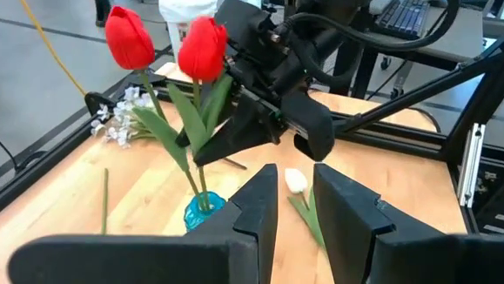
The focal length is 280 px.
> If you push the blue vase @ x=193, y=212 sideways from its left side, as seen from the camera, does it move away from the gripper or toward the gripper?
toward the gripper
> To focus on the red flower @ x=128, y=37 instead of the blue vase @ x=193, y=212, should a photographer set the lens farther or nearer?
nearer
> Going to the red flower @ x=128, y=37 and then back again, does the gripper move rightward first, in the camera's view?
no
> Which answer, left or right, is the mistaken side of the gripper where the red flower @ x=128, y=37 sits in the camera view?
right
